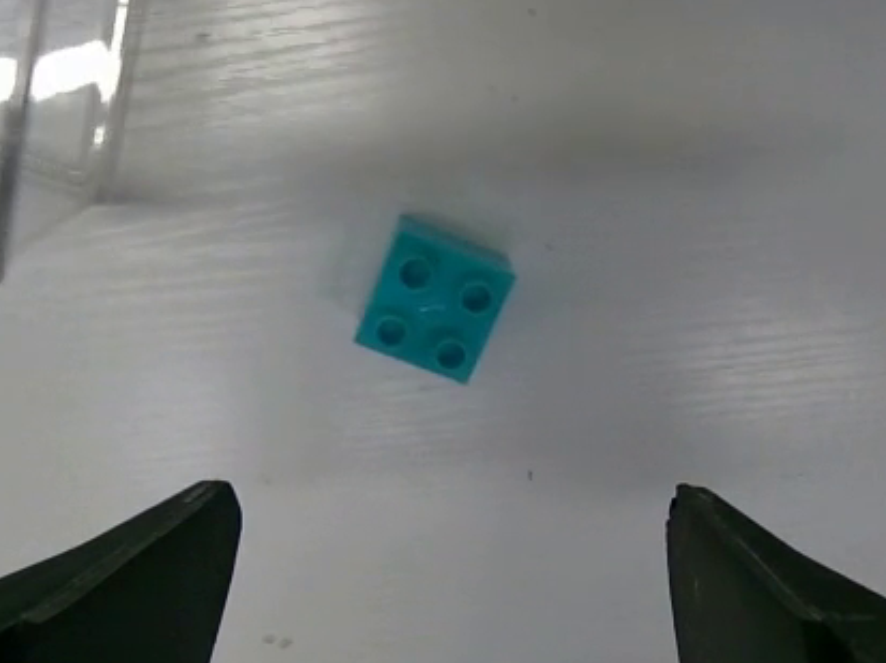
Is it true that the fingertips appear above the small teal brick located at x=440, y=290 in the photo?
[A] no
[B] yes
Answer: [A]
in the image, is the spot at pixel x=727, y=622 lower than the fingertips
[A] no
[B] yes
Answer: [B]
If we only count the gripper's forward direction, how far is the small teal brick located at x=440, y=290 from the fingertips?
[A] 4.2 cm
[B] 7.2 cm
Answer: [B]
